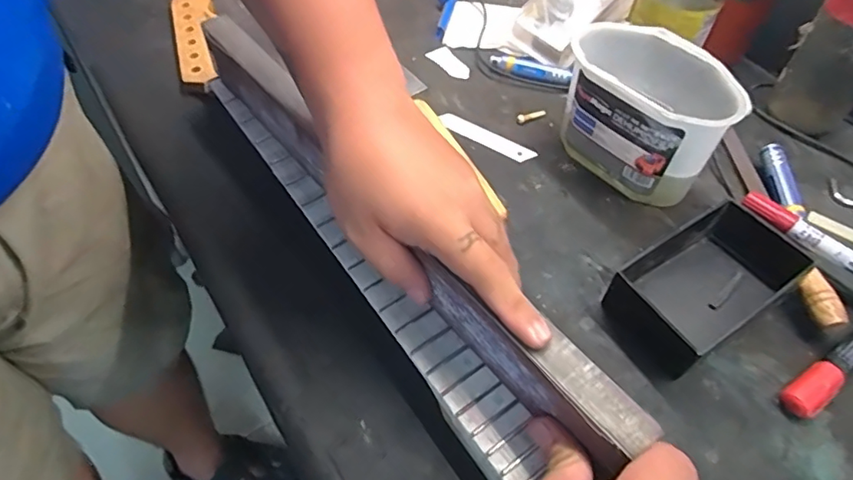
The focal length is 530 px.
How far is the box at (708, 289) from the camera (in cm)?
38.8
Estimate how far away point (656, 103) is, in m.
0.41
